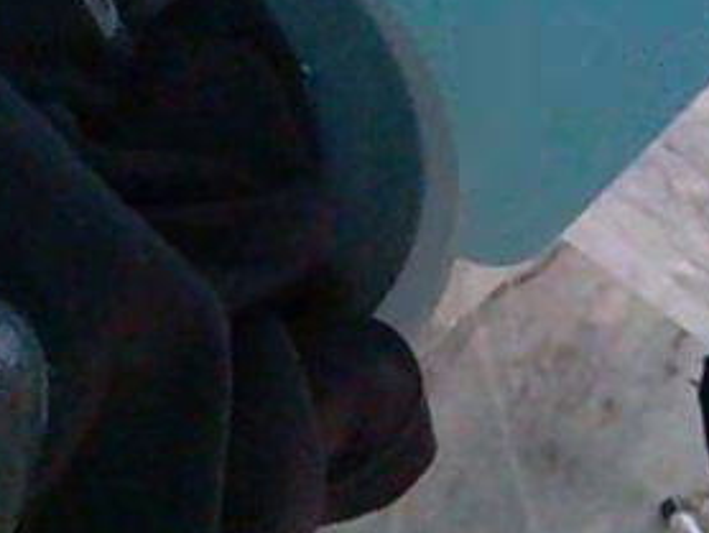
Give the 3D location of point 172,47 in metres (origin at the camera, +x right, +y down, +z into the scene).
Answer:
(-0.047, -0.056, 0.262)

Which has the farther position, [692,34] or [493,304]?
[493,304]

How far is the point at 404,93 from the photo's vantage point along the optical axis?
1.168ft

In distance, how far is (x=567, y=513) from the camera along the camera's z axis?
101.7 cm

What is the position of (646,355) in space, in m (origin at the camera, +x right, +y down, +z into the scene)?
(0.340, 0.107, 1.210)

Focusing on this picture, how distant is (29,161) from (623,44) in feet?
1.056

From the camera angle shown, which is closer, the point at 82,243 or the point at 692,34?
the point at 82,243

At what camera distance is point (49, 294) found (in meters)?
0.167

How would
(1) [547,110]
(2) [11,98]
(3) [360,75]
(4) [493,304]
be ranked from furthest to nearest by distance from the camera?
1. (4) [493,304]
2. (1) [547,110]
3. (3) [360,75]
4. (2) [11,98]

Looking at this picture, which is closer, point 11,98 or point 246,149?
point 11,98

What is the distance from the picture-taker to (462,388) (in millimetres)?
1066

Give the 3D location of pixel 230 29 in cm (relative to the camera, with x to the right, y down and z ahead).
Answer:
(-3.5, -6.7, 29.2)

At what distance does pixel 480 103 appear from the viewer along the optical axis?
462 millimetres

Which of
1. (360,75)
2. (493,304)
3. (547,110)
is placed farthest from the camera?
(493,304)

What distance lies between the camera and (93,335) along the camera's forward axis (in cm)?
17.2

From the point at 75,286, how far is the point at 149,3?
0.118m

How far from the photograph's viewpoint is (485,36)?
0.448 metres

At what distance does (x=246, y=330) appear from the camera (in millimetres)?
213

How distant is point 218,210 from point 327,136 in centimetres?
14.4

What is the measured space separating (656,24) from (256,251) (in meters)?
0.264

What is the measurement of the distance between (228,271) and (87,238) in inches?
1.89

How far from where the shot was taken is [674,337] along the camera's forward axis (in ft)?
4.102

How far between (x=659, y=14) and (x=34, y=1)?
0.288 m
